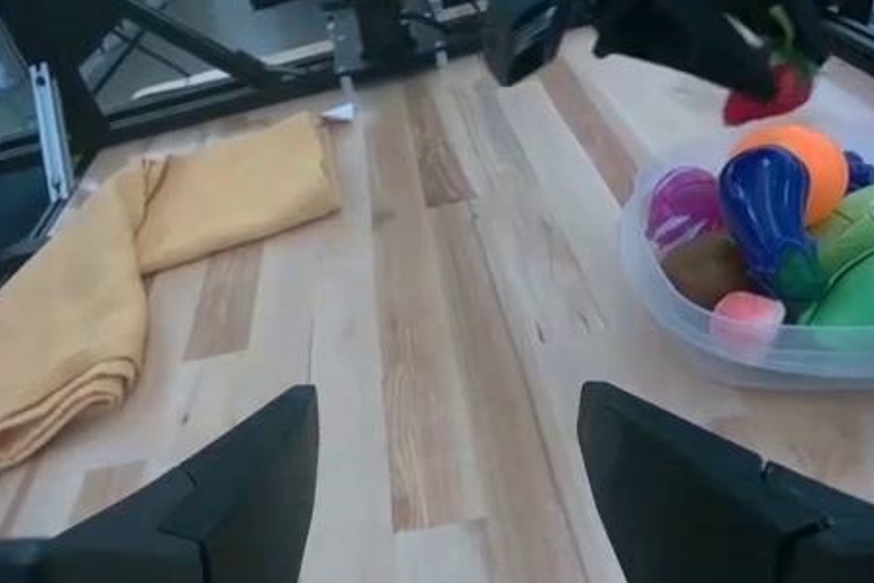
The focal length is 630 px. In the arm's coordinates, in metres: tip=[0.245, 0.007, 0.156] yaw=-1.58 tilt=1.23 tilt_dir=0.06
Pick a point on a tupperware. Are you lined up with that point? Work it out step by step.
Tupperware: pixel (774, 352)
Going straight down, the gripper lands: below the image
Error right in the image ≈ 0.129 m
Error up in the image ≈ 0.117 m
Image right, in the arm's axes = (cos(yaw), sin(yaw)) = (cos(-1.58), sin(-1.58)) = (-0.009, -1.000)
Image up, in the arm's axes = (-sin(yaw), cos(yaw)) = (1.000, -0.009)
Move = error right * image right + error up * image up = 0.129 * (-0.009, -1.000) + 0.117 * (1.000, -0.009) = (0.116, -0.130) m
Target = tip + move = (0.245, 0.007) + (0.116, -0.130) = (0.361, -0.123) m
Distance to move = sqrt(0.116^2 + (-0.130)^2) = 0.174 m
Lined up (within 0.02 m)? 0.174 >= 0.02, so no
